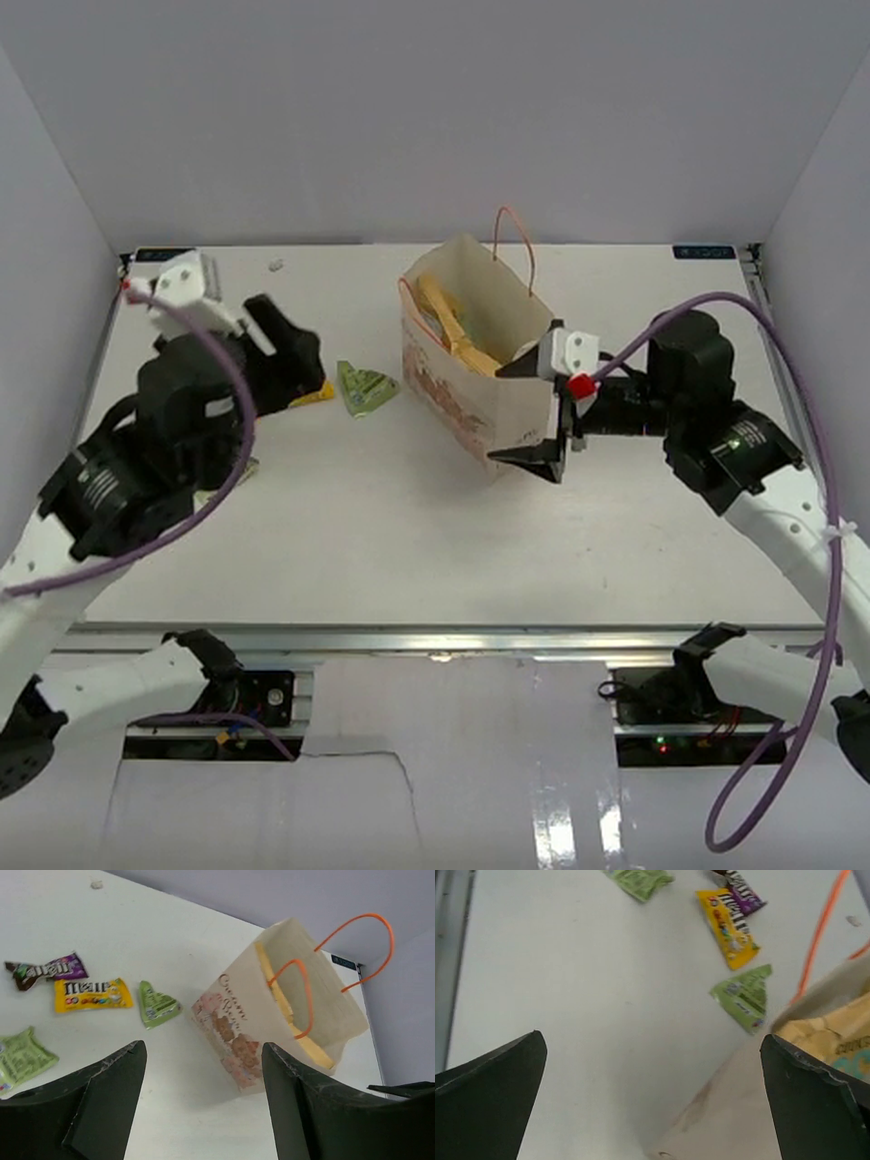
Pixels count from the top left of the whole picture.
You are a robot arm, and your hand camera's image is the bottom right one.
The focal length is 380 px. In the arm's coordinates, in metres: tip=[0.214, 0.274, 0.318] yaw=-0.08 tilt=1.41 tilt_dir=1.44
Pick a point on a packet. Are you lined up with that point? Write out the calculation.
Packet: pixel (851, 1034)
Spot straight below the gripper: (574, 1149)
Error right in the image ≈ 0.168 m
Error up in the image ≈ 0.056 m
Image right, in the arm's axes = (cos(yaw), sin(yaw)) = (cos(-0.08), sin(-0.08)) = (0.997, -0.080)
Image up, in the arm's axes = (-sin(yaw), cos(yaw)) = (0.080, 0.997)
Move = error right × image right + error up × image up = 0.168 × (0.997, -0.080) + 0.056 × (0.080, 0.997) = (0.172, 0.042) m
Goal = tip + move = (0.214, 0.274) + (0.172, 0.042) = (0.386, 0.316) m
Length of the move = √(0.172² + 0.042²) = 0.177 m
Lined up (within 0.02 m)? 0.177 ≥ 0.02, so no
